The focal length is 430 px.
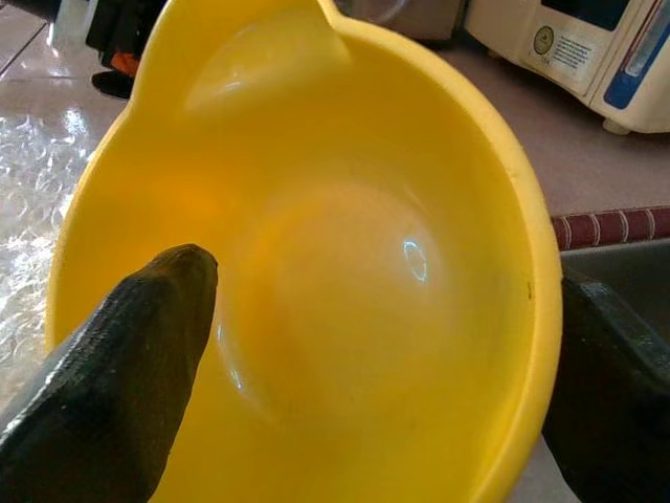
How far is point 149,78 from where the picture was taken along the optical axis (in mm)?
110

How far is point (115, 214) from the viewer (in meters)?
0.116

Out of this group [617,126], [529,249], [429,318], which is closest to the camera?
[529,249]

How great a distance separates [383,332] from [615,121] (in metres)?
0.260

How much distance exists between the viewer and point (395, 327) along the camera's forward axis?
11.2cm

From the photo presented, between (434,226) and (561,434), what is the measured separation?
5.2 centimetres

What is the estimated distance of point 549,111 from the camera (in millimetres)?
329

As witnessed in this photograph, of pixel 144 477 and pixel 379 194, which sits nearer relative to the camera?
pixel 144 477

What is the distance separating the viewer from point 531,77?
1.242ft

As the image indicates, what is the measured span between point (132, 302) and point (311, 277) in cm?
6.4

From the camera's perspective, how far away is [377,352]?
11.3 centimetres

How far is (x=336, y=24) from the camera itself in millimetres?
80

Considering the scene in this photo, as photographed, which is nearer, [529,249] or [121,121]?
[529,249]

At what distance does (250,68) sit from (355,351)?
3.23 inches

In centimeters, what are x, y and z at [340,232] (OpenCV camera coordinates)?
(0.3, -0.4, 12.3)

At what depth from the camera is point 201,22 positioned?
0.105 metres

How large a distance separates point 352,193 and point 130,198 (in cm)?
6.3

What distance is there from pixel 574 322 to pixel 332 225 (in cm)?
7.1

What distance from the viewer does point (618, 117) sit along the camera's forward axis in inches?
10.62

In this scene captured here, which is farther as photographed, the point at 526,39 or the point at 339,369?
the point at 526,39

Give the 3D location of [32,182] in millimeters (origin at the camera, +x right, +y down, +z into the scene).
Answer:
(-155, -34, 219)

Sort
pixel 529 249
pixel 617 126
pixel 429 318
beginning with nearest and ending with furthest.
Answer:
pixel 529 249
pixel 429 318
pixel 617 126

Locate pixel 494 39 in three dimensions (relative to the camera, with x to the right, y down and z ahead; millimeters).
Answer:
(148, -185, 367)
